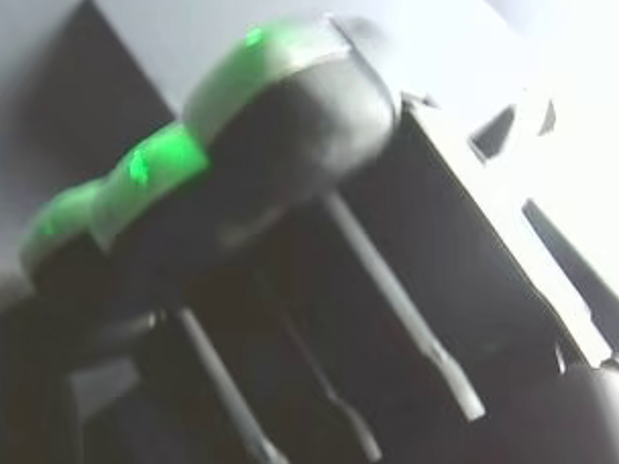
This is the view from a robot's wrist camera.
**Which one is more distant from the lens: pixel (9, 19) or pixel (108, 58)?**
pixel (108, 58)

**Could you estimate how far pixel (1, 84) is from the camera in inches?**
14.3

**is the camera less than 30in away from pixel (86, 1)
True or false?**
true

**What's the camera depth reading for pixel (31, 23) in inches?**
13.7

**Let me check the distance from pixel (31, 23) to pixel (1, 84). Answer in inches.**
1.5

